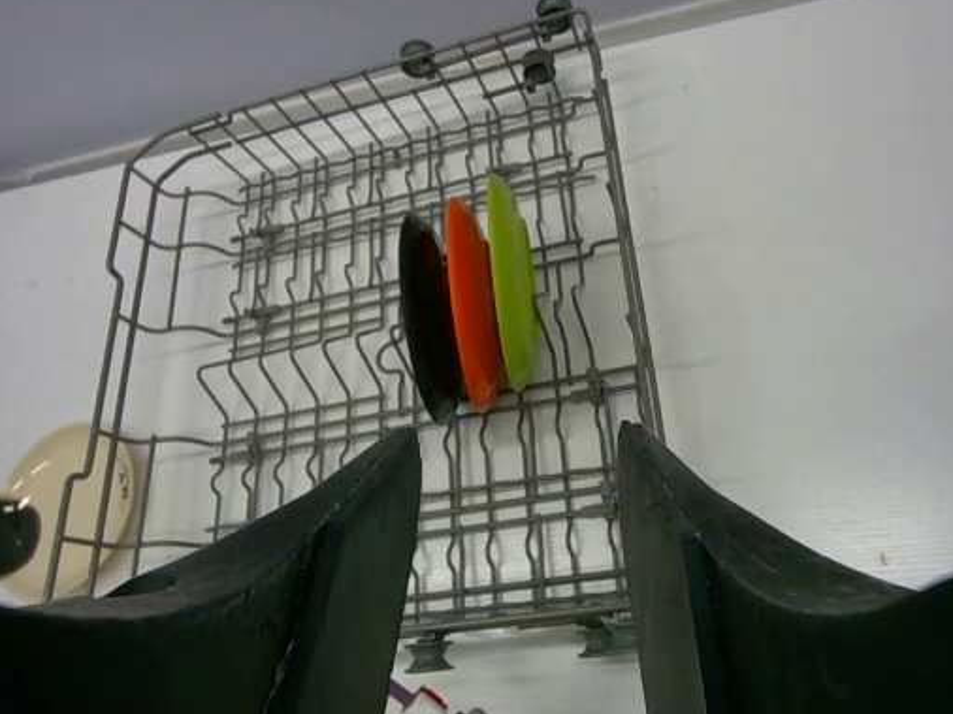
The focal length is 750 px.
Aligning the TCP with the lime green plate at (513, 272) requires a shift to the left.
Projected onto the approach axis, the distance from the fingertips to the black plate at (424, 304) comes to 23.4 centimeters.
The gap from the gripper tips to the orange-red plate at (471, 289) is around 30.6 centimeters.
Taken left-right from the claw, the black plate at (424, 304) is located 6.8 centimeters left.
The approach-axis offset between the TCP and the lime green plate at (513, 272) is 24.1 centimeters.
